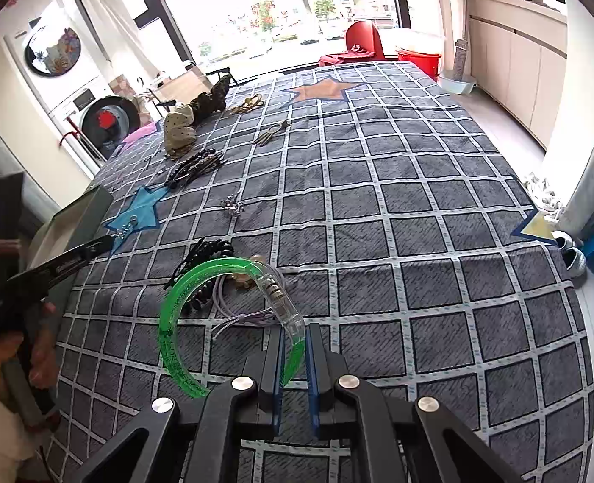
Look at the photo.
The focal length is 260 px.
In camera coordinates, the surface at (342, 94) has a depth of 35.4 cm.
In camera coordinates, the surface at (109, 80) has a depth of 134.3 cm.
In camera coordinates, the surface at (206, 143) has a depth of 35.7 cm.
In camera coordinates, the surface at (358, 245) has a depth of 18.3 cm.
In camera coordinates, the surface at (476, 85) has a depth of 135.9 cm.
In camera coordinates, the surface at (259, 318) has a depth of 16.2 cm.
The estimated distance from the surface at (342, 94) to the surface at (206, 143) is 21.9 cm.
